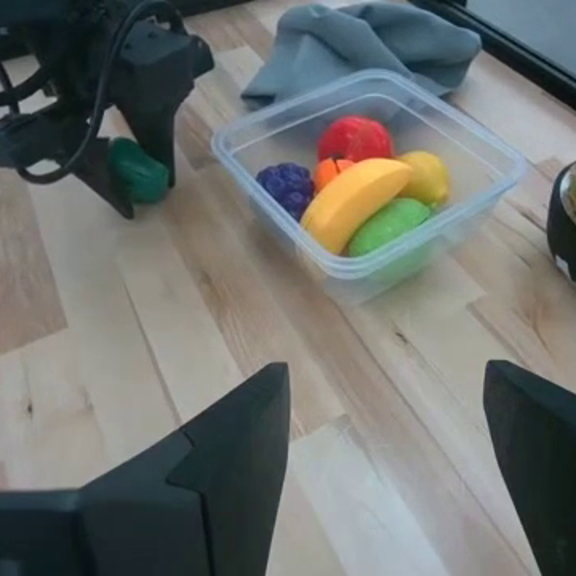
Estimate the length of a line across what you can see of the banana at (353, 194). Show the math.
Physical size ≈ 3.4 cm
Edges: (336, 177), (374, 214)
Size in the image = √((374 - 336)² + (214 - 177)²) = 53 px
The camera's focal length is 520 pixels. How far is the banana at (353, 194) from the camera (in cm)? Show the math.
Distance = focal length × physical size / size in the image = 520 × 3.4 / 53 = 33.4 cm
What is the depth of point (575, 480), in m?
0.072
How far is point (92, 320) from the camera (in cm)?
35.1
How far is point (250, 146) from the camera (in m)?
0.388
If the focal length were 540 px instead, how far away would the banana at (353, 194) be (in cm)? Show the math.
Distance = focal length × physical size / size in the image = 540 × 3.4 / 53 = 34.6 cm
